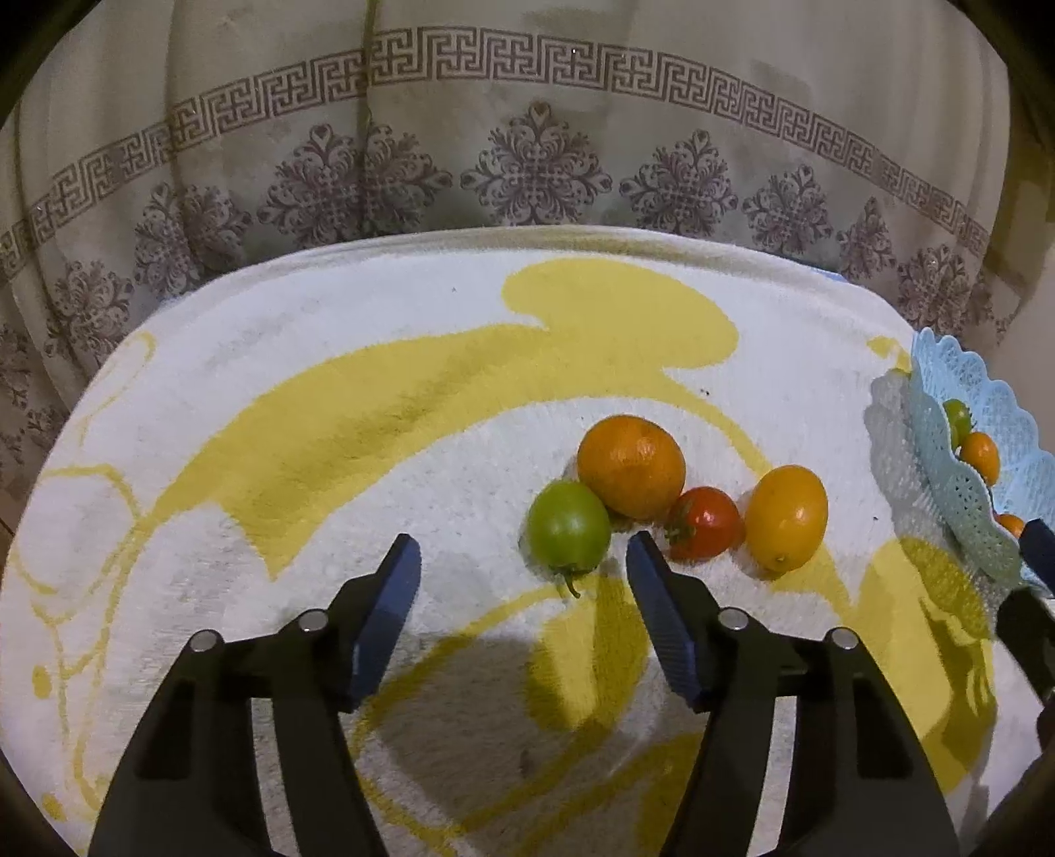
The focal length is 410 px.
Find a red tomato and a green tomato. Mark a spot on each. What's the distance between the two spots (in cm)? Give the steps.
Red tomato: pixel (704, 523), depth: about 12.6 cm
Green tomato: pixel (568, 525), depth: about 12.2 cm
Difference across the image: about 4.8 cm
Depth difference = 12.6 - 12.2 = 0.4 cm
Total distance = sqrt(difference across the image^2 + depth difference^2) = sqrt(4.8^2 + 0.4^2) = 4.8 cm
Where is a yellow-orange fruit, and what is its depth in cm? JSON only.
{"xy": [786, 517], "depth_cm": 12.0}
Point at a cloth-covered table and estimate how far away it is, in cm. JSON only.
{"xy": [263, 368], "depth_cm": 17.9}
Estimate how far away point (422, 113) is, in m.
0.242
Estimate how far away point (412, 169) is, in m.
0.284
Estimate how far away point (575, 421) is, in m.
0.174
